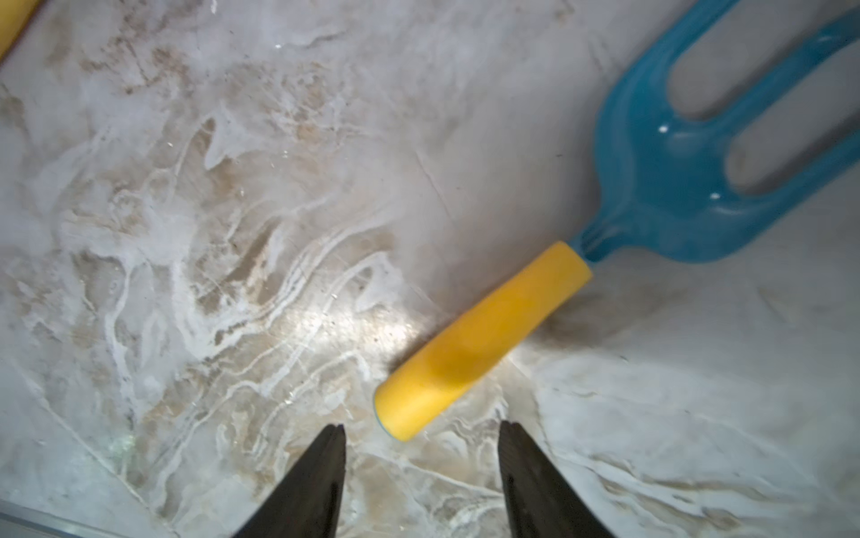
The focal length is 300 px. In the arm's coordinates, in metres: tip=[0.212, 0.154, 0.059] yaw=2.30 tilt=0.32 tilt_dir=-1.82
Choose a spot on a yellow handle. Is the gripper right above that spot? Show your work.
Yellow handle: pixel (434, 378)
Going straight down, the gripper lands at: (438, 386)
Gap right in the image ≈ -0.002 m
Gap up in the image ≈ 0.003 m
Image right, in the arm's axes = (cos(yaw), sin(yaw)) = (cos(2.30), sin(2.30)) = (-0.666, 0.746)
Image up, in the arm's axes = (-sin(yaw), cos(yaw)) = (-0.746, -0.666)
Move = gap right · image right + gap up · image up = -0.002 · (-0.666, 0.746) + 0.003 · (-0.746, -0.666) = (-0.001, -0.003) m
Target = tip + move = (0.212, 0.154) + (-0.001, -0.003) = (0.211, 0.151) m
Length of the move = √((-0.001)² + (-0.003)²) = 0.003 m
Lined up (within 0.02 m)? 0.003 < 0.02, so yes
